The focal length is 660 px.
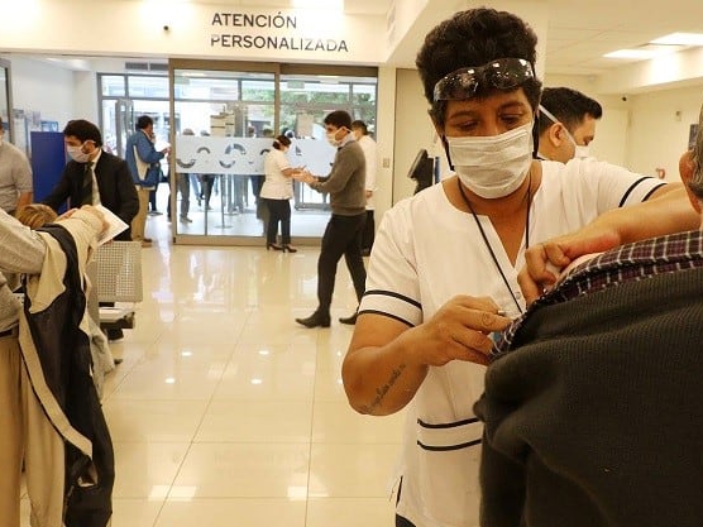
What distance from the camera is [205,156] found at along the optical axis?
9704mm

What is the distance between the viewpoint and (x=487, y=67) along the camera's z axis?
1.16 metres

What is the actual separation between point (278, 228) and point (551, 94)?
6.74 meters

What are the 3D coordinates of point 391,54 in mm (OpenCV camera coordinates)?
(499, -2600, 8220)

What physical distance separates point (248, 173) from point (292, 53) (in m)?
1.82

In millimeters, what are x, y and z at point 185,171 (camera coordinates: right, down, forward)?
(-2413, -1343, 9750)

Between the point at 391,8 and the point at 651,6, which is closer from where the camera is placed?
the point at 651,6

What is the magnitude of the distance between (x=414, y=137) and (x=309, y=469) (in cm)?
732

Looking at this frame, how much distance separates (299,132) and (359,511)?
752cm

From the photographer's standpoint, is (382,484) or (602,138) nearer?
(382,484)

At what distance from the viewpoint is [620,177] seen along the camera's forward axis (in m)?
1.20

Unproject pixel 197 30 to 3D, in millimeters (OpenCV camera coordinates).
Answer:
(-2079, -3157, 9084)

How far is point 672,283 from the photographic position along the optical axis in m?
0.59

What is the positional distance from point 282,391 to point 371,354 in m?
3.21

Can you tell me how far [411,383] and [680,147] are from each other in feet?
37.5

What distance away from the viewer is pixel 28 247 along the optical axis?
2025 millimetres

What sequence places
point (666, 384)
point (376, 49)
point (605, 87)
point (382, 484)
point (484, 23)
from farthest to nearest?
point (605, 87), point (376, 49), point (382, 484), point (484, 23), point (666, 384)

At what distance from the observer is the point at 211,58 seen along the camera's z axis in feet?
30.8

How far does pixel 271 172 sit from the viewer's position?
8.88 meters

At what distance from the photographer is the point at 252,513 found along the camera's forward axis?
2.86 m

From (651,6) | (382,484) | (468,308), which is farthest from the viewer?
(651,6)

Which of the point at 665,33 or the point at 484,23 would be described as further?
the point at 665,33

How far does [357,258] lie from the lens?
567 centimetres
